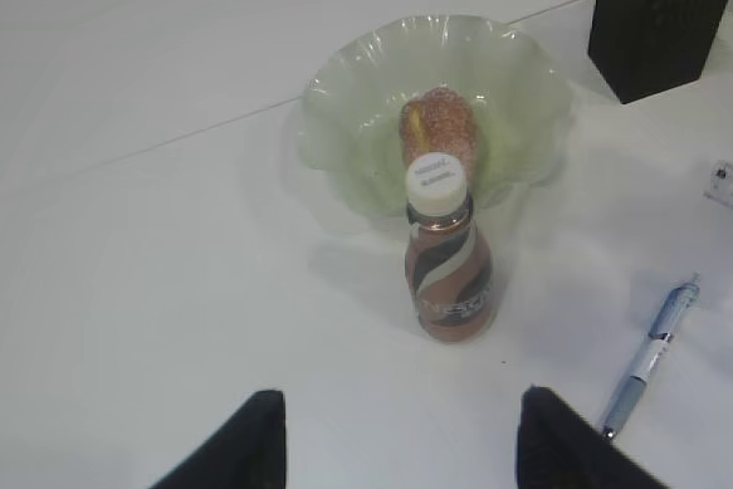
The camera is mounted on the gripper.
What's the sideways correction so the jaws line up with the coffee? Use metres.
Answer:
right: 0.031
